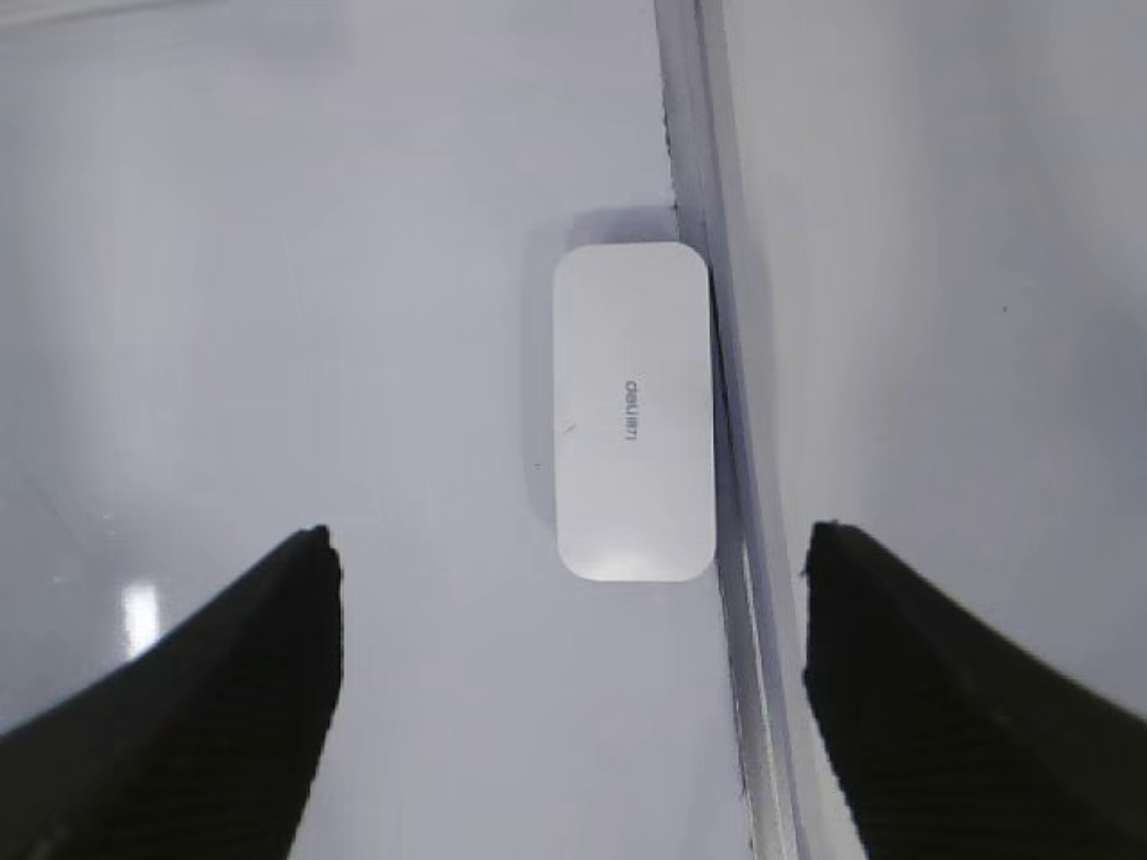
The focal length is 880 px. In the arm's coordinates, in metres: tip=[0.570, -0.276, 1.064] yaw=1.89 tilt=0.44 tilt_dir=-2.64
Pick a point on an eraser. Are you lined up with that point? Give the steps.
Eraser: pixel (631, 412)
Where the gripper would land: (606, 466)
Error right in the picture ≈ 0.010 m
Error up in the picture ≈ 0.022 m
Picture right, in the arm's axes = (cos(yaw), sin(yaw)) = (cos(1.89), sin(1.89)) = (-0.314, 0.949)
Picture up, in the arm's axes = (-sin(yaw), cos(yaw)) = (-0.949, -0.314)
Move = error right × picture right + error up × picture up = 0.010 × (-0.314, 0.949) + 0.022 × (-0.949, -0.314) = (-0.024, 0.003) m
New position = tip + move = (0.570, -0.276) + (-0.024, 0.003) = (0.546, -0.273) m
Length of the move = √((-0.024)² + 0.003²) = 0.024 m
Lined up (within 0.02 m)? 0.024 ≥ 0.02, so no
